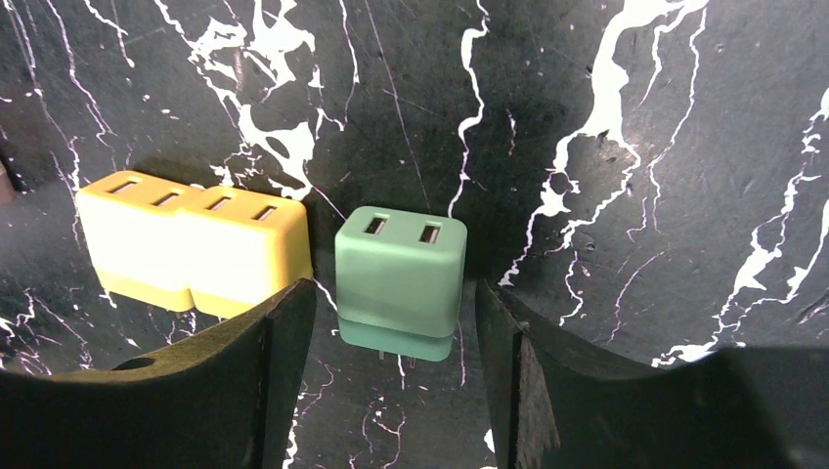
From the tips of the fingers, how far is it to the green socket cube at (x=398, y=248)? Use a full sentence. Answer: Distance from the claw tips to the green socket cube is estimated at 2.5 cm.
